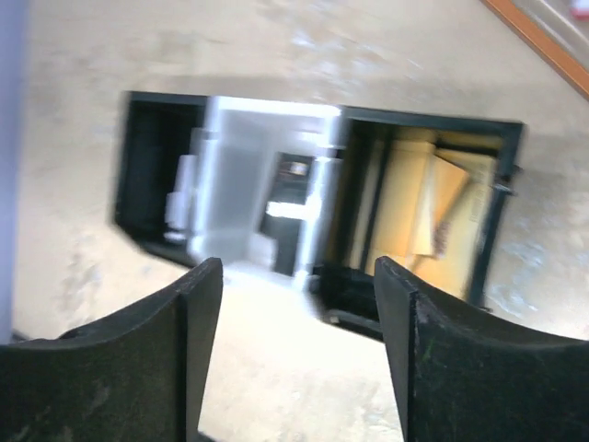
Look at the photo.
Can you estimate how far point column 10, row 122 is from point column 564, row 238? (in metres) Answer in a sentence.
Point column 10, row 122 lies at a distance from point column 564, row 238 of about 0.798 meters.
Based on this photo, what's the distance between point column 402, row 389 and point column 363, row 400? (in metres) Reply in plain English.
Straight-line distance, point column 402, row 389 to point column 363, row 400: 0.261 meters.
Where along the depth axis is point column 10, row 122, counting from the camera? (in metres) Answer in a sentence.
Measured from the camera, point column 10, row 122 is 0.612 meters away.
Roughly how far is point column 535, row 90 from point column 264, row 366 in the actual scene? (in metres) Answer in a sentence.
The actual distance between point column 535, row 90 and point column 264, row 366 is close to 0.358 meters.
How far is point column 564, row 238 from me, looking through this camera? (in metres) Answer in a sentence.
Measured from the camera, point column 564, row 238 is 0.264 meters away.
I'm trying to figure out if point column 402, row 389 or point column 264, row 366 is closer to the camera. Which? Answer in a sentence.
Comparing how far point column 402, row 389 and point column 264, row 366 are from the camera, the nearer is point column 402, row 389.
Compared with point column 363, row 400, is point column 145, row 249 farther from the camera? (yes/no)
yes
Range to point column 535, row 90? (in metres) Answer in a sentence.
The range from the camera to point column 535, row 90 is 0.270 meters.
